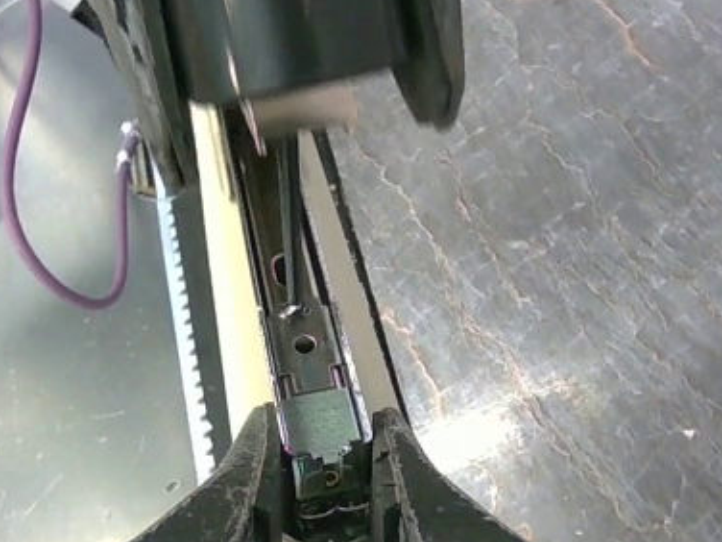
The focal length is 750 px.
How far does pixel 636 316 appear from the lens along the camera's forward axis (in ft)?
1.20

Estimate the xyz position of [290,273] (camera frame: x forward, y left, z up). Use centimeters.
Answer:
(14.0, 1.3, -0.1)

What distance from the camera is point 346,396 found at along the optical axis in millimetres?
137

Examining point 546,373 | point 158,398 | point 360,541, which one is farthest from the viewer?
point 158,398

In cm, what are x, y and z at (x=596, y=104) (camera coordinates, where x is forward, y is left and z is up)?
(42.0, -12.8, 8.9)

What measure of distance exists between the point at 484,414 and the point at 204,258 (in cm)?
21.4

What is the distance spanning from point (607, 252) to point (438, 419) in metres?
0.12

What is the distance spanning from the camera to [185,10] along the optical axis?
86 mm

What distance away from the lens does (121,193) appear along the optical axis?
53.8cm

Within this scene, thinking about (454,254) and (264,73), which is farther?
(454,254)

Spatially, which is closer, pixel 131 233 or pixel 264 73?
pixel 264 73

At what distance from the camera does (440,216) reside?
0.43m

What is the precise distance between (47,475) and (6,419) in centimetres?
6.1

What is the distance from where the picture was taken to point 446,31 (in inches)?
3.65

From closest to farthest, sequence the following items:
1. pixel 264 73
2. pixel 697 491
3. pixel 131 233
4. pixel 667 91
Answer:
pixel 264 73 → pixel 697 491 → pixel 667 91 → pixel 131 233

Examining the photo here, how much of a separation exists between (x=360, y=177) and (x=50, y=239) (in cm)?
25.3

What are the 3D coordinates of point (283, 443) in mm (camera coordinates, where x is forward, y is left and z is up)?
(128, 13, -30)

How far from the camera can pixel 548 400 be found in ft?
1.21

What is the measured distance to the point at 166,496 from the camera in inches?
16.96

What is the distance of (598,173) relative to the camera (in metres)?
0.40

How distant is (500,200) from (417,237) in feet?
0.16

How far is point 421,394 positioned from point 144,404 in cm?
18.2

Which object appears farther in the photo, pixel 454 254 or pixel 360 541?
pixel 454 254
